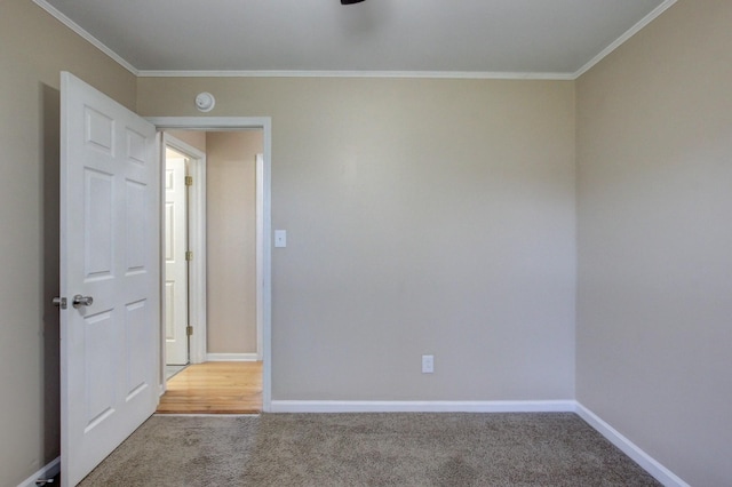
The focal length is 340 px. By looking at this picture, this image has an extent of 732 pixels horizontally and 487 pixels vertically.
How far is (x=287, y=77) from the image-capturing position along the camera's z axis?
2.39 metres

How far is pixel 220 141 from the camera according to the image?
135 inches

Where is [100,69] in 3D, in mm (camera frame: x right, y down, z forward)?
(-1623, -1065, 2080)

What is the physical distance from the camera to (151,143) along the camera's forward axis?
2344mm

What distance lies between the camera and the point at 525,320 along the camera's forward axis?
242 cm

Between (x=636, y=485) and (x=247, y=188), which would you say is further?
(x=247, y=188)

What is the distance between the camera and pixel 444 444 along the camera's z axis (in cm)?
204

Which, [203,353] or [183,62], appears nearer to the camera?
[183,62]

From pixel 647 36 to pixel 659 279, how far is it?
129cm

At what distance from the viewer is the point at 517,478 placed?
5.76 ft

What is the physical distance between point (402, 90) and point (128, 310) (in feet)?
7.49

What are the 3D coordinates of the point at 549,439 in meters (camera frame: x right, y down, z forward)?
(1.12, 1.20, 2.08)

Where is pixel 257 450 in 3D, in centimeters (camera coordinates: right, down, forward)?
(-63, 121, 198)

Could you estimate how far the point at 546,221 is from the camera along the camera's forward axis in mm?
2416

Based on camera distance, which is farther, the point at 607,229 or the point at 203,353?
the point at 203,353

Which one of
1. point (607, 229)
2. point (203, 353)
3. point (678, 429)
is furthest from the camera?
point (203, 353)

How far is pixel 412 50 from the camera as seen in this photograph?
2.11 m

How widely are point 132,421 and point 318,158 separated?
2.07m

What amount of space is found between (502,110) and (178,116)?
7.50 ft

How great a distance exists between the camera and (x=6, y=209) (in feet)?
5.04

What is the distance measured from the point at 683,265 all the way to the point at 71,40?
11.0 feet

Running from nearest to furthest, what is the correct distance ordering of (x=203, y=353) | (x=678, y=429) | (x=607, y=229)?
1. (x=678, y=429)
2. (x=607, y=229)
3. (x=203, y=353)

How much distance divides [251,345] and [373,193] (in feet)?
7.03
